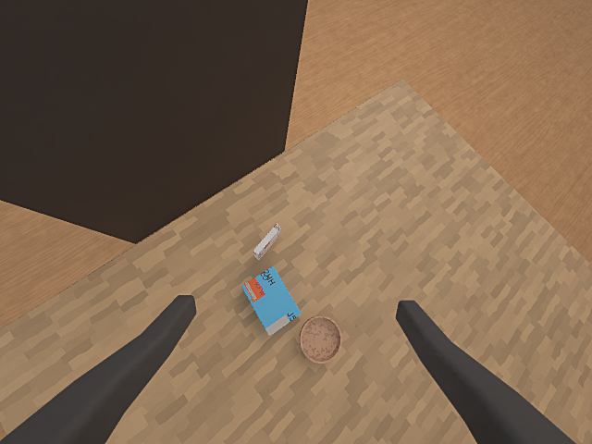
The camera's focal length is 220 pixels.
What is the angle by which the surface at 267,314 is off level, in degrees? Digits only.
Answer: 0
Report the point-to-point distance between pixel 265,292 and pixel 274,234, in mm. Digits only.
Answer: 84
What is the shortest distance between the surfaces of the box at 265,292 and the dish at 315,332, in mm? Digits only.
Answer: 14
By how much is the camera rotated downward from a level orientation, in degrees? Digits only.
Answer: 72
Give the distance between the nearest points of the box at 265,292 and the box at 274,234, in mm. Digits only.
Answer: 20
